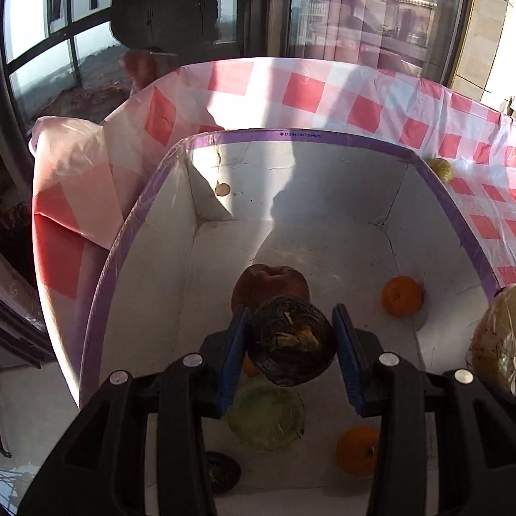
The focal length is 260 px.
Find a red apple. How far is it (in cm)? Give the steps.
Location: (270, 286)
Opposite edges: (232, 292), (304, 278)
Span in the image = sqrt((304 - 232)^2 + (292 - 278)^2) = 73 px
Actual span: about 6.0 cm
Distance from the camera = focal length * actual span / span in the image = 260 * 6.0 / 73 = 21.4 cm
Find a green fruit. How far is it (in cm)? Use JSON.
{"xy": [266, 416], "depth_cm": 15.6}
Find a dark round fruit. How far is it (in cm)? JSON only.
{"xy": [291, 342], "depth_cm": 9.8}
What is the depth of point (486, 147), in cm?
42.8
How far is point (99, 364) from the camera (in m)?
0.103
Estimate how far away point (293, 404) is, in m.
0.166
